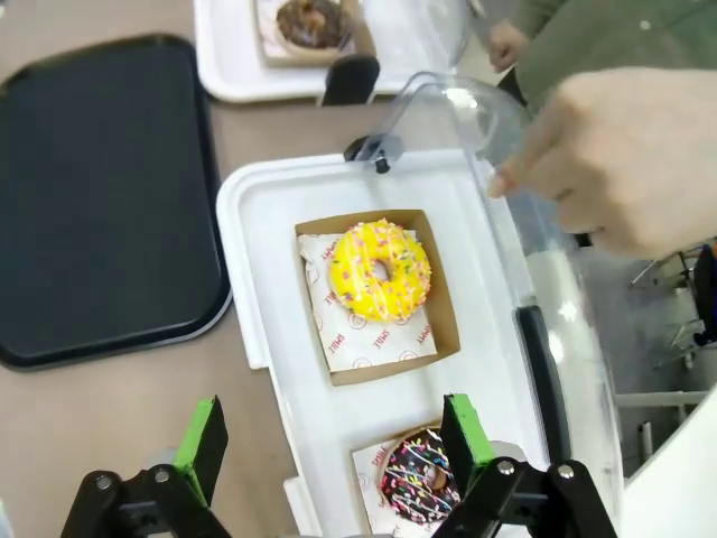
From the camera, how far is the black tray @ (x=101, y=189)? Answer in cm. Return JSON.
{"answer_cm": 32.3}
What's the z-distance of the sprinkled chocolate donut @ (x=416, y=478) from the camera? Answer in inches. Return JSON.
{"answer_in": 12.4}
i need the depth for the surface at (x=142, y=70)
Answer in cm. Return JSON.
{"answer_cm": 35.5}
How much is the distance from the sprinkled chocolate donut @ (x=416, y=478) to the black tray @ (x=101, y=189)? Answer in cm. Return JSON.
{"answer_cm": 38.6}
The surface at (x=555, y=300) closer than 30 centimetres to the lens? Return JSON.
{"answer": true}
